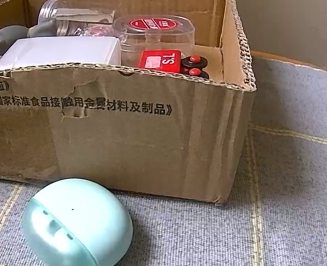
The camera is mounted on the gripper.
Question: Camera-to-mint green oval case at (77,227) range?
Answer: 13.9 cm.

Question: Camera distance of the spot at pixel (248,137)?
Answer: 24.2 cm.

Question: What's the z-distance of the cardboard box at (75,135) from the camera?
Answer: 16.1 cm.

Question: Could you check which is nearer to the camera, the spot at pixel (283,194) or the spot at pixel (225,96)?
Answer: The spot at pixel (225,96).

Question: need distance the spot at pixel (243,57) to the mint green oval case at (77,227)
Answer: 12.5 cm.

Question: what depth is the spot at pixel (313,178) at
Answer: 21.0 cm.

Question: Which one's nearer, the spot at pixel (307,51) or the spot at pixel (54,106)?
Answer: The spot at pixel (54,106).

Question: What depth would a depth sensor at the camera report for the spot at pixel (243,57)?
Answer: 17.5 cm.

